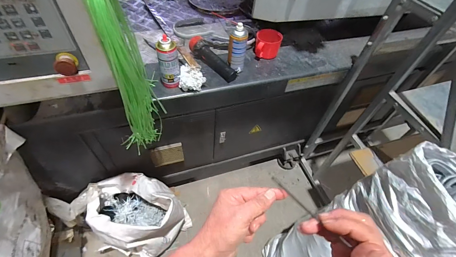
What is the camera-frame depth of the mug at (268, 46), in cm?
94.8
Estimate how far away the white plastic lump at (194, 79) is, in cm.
81.1
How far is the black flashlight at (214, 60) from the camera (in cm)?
87.4
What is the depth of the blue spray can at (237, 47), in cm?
81.7
